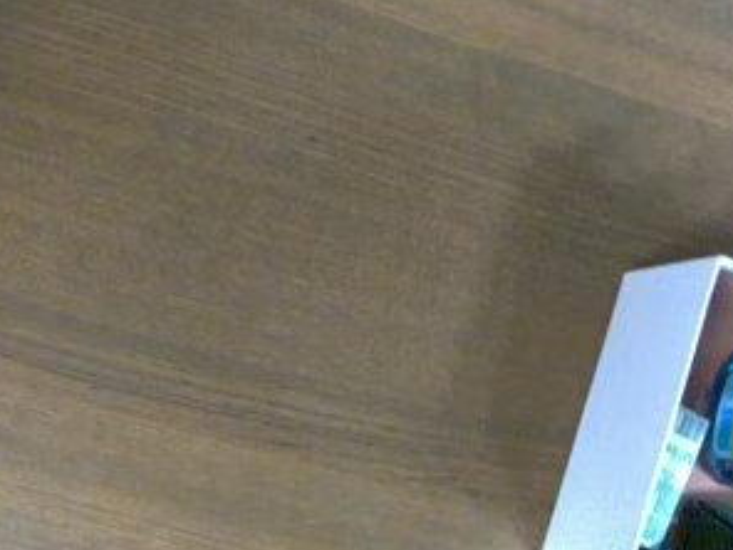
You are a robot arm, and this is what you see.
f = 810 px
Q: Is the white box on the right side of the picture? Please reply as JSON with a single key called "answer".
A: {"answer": "yes"}
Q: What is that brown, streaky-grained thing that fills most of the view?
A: It is a wooden surface.
Q: Checking: how far is the container located at x=632, y=424 from the surface at x=258, y=107? Answer in centimetres.
A: ~28.3 cm
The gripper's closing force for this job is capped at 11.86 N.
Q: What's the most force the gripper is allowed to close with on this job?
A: The closing force is capped at 11.86 N.
Q: Which object lies further away from the lens, the container located at x=632, y=424 or the surface at x=531, y=130?
A: the surface at x=531, y=130
Q: Tell me how far into the scene the surface at x=258, y=107 sits, measured from the camera. Answer in centimetres.
A: ~49.1 cm
Q: Is the surface at x=290, y=417 in excess of 33 cm from the lens?
A: yep
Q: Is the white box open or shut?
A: The white box is open.
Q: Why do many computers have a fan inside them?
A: The fan moves air through the computer to keep its parts from overheating.
